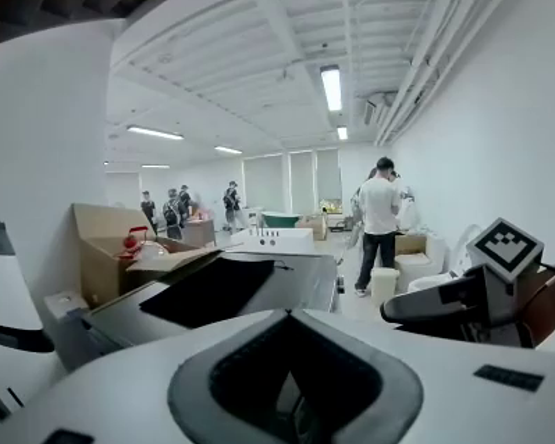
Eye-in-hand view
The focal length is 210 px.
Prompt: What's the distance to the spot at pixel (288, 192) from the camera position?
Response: The depth is 191.0 in.

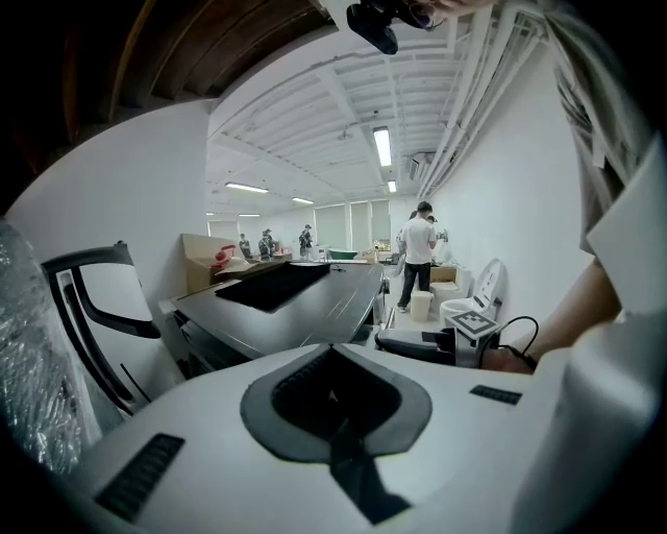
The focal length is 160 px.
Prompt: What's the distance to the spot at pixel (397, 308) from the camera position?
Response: The depth is 99.5 in.

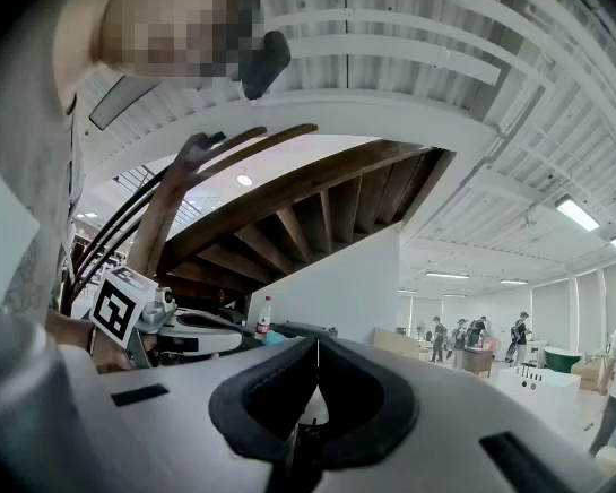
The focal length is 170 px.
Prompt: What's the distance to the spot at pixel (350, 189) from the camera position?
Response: The depth is 44.7 in.

